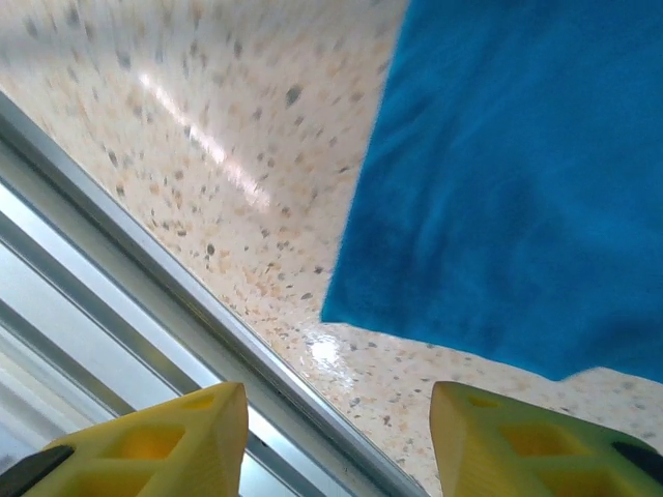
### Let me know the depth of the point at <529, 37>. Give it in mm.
Roughly 98mm.

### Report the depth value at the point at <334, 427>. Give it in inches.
Maybe 5.9in.

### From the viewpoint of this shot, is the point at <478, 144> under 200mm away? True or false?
true

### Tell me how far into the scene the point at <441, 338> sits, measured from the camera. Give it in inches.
Approximately 5.1in.

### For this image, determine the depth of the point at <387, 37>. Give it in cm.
Maybe 10.4cm.

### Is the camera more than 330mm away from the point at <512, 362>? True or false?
false

